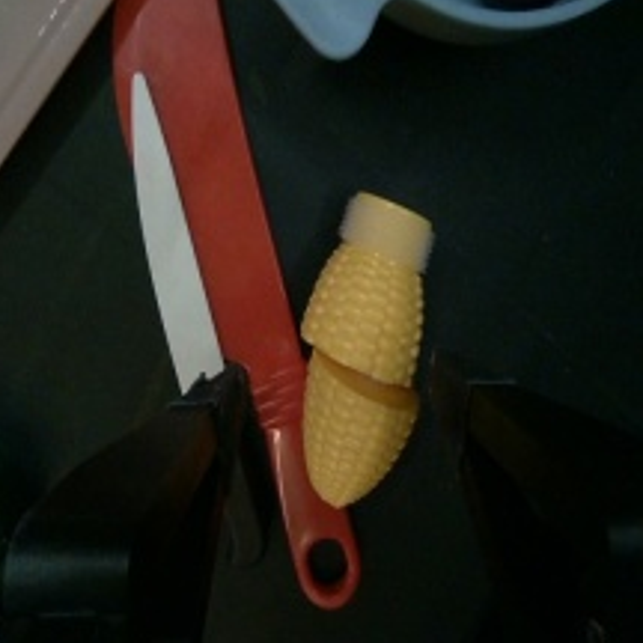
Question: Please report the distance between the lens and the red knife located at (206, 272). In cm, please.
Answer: I'd say 15.8 centimetres.

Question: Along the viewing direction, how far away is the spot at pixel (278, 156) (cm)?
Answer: 15.9 centimetres from the camera.

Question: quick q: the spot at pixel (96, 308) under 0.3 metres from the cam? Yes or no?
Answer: yes

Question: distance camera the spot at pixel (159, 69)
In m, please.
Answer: 0.147 metres or so.

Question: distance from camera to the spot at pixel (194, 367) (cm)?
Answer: The spot at pixel (194, 367) sits about 16.3 centimetres away.

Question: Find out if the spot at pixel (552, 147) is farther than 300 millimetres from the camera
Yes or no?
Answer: no

